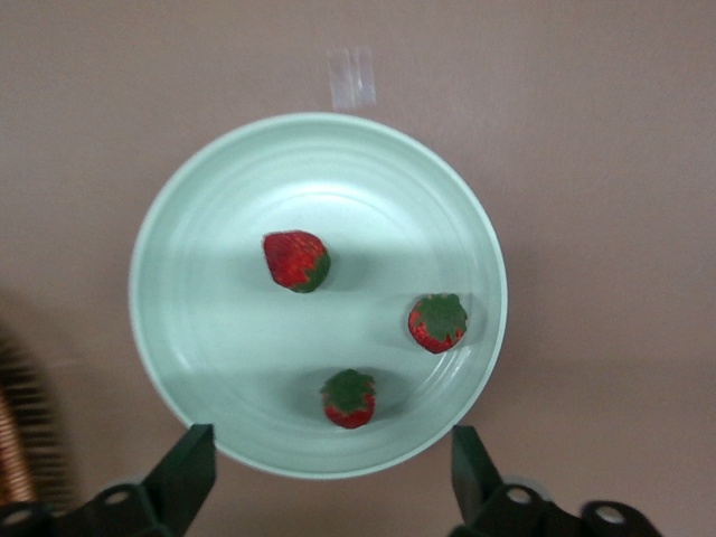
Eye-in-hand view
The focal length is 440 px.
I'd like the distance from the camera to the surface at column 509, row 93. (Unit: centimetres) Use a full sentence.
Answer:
Along the camera's viewing axis, the surface at column 509, row 93 is 23.6 cm out.
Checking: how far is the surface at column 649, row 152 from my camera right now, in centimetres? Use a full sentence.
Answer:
The surface at column 649, row 152 lies at roughly 24.1 cm from the camera.
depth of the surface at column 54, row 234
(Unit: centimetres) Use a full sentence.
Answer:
The surface at column 54, row 234 lies at roughly 24.8 cm from the camera.
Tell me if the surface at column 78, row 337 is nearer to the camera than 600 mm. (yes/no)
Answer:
Yes.
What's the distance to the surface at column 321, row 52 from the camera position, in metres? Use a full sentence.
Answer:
In camera coordinates, the surface at column 321, row 52 has a depth of 0.232 m.
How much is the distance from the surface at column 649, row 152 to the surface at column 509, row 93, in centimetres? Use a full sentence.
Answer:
Measured point to point, the surface at column 649, row 152 and the surface at column 509, row 93 are 8.6 cm apart.
